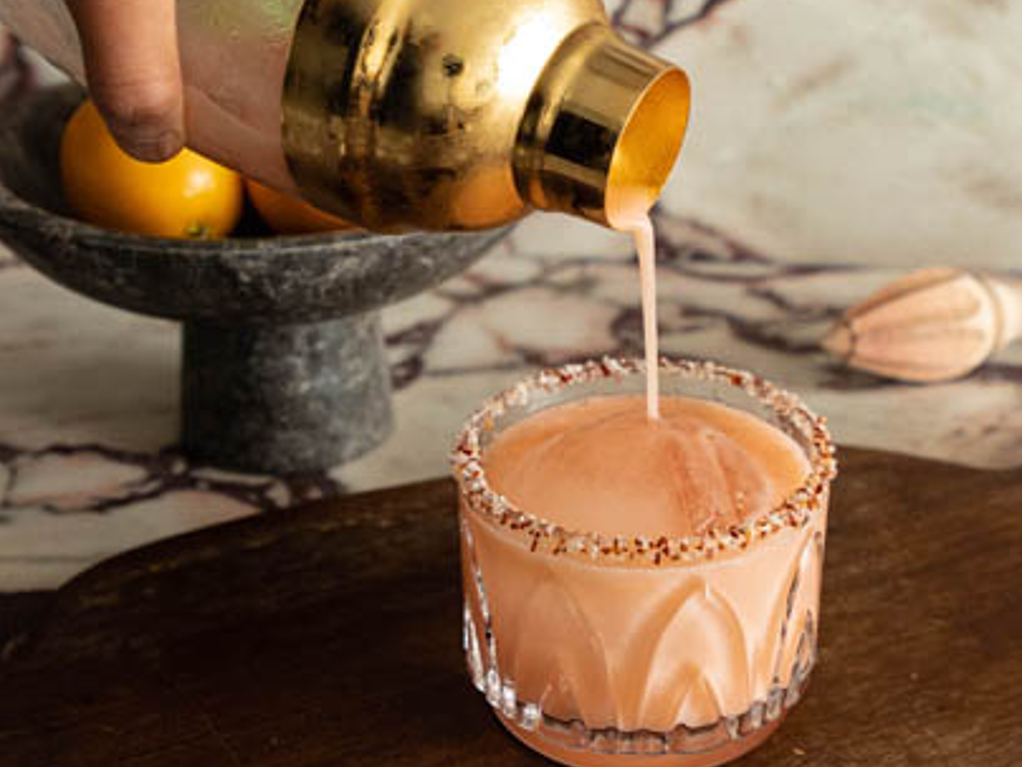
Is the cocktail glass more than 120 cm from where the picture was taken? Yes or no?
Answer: No.
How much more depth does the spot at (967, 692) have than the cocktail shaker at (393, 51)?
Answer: 10.2 cm.
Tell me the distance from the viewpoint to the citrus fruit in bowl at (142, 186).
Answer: 66.8 cm.
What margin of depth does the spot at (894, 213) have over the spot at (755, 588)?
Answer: 34.9 cm.
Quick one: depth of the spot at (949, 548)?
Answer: 66.7 cm.
